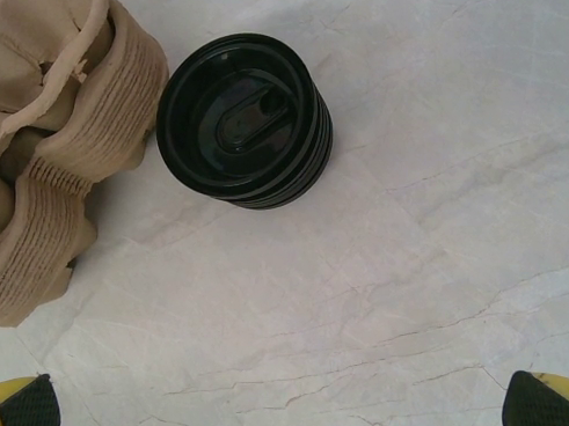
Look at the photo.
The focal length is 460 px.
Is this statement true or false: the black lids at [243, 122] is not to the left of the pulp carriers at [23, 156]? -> true
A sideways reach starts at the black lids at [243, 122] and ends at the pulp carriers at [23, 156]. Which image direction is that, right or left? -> left
